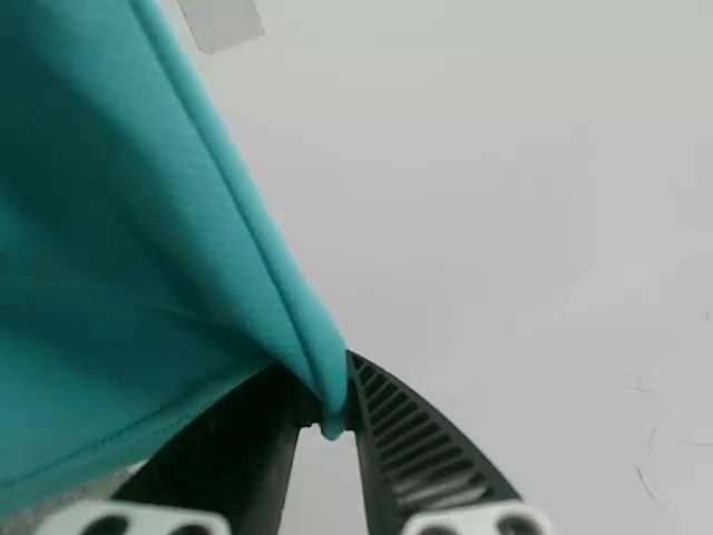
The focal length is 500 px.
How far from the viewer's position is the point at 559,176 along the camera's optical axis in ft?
1.913

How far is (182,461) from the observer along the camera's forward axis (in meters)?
0.087

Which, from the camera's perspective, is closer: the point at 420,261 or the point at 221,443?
the point at 221,443

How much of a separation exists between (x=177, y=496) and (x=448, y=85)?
52.9 centimetres

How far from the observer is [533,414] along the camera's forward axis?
2.010ft

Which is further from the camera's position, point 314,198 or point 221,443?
point 314,198

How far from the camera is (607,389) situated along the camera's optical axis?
616 millimetres

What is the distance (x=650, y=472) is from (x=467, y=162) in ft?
1.430

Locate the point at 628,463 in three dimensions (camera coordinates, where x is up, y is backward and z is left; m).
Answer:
(-0.237, -0.611, -0.317)

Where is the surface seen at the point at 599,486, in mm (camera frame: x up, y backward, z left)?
(-264, -608, -280)

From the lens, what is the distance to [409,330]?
1.928 feet

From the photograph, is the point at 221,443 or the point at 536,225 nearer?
the point at 221,443

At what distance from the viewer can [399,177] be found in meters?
0.552

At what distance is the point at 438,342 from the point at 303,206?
0.225 metres

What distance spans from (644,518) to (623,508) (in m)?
0.030

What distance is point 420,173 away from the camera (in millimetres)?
555

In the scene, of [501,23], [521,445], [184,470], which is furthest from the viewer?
[521,445]

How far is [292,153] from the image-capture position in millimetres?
523

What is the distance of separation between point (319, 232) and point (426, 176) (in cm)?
13.4

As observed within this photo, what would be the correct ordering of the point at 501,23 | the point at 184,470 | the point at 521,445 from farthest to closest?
the point at 521,445, the point at 501,23, the point at 184,470

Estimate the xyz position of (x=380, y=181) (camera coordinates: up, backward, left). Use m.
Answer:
(0.095, -0.549, -0.014)

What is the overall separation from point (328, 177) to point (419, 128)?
0.370 feet

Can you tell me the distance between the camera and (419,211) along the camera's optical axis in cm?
56.3
